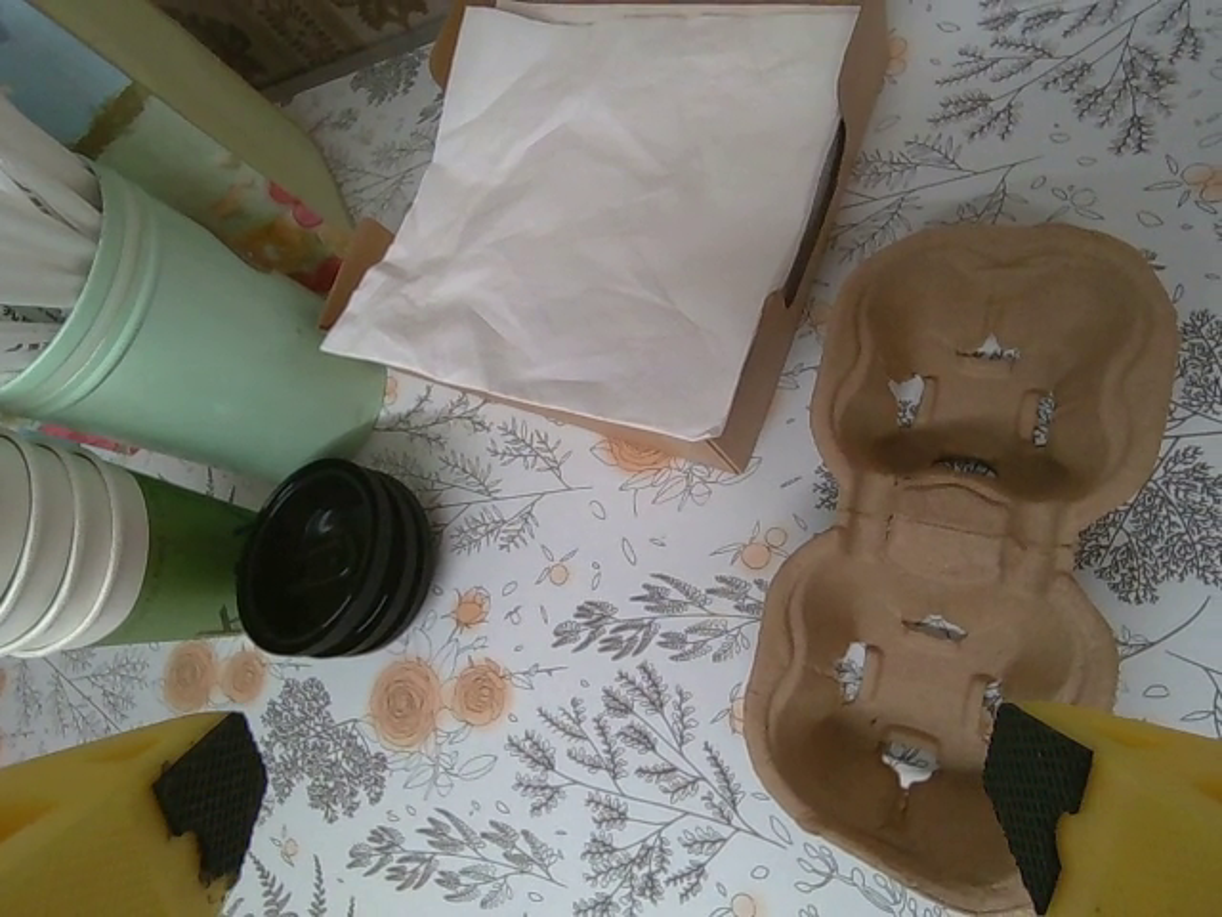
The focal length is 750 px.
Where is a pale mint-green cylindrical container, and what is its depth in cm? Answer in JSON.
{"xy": [184, 354], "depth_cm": 30.0}
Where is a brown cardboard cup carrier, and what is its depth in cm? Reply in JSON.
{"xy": [940, 568], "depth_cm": 23.7}
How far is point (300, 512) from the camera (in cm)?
36.3
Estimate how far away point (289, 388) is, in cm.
34.7
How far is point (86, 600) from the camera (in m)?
0.294
